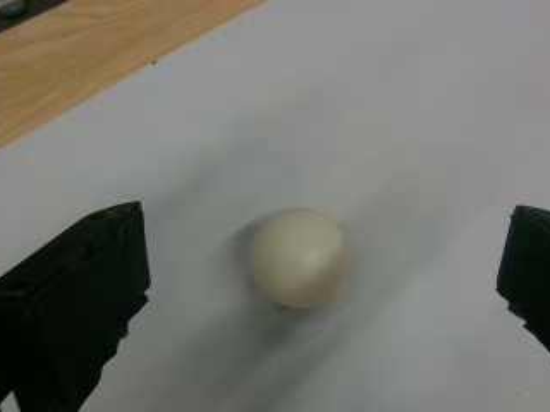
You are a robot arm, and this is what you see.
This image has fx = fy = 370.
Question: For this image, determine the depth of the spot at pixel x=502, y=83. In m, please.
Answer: The camera is separated from the spot at pixel x=502, y=83 by 0.212 m.

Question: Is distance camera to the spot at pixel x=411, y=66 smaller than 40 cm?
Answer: Yes

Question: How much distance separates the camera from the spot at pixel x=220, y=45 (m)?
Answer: Along the camera's viewing axis, the spot at pixel x=220, y=45 is 0.217 m out.

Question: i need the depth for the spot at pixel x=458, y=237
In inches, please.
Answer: In this image, the depth of the spot at pixel x=458, y=237 is roughly 7.0 in.

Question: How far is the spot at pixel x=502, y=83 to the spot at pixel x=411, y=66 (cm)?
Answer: The actual distance between the spot at pixel x=502, y=83 and the spot at pixel x=411, y=66 is close to 5.4 cm.

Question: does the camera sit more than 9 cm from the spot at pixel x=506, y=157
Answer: Yes

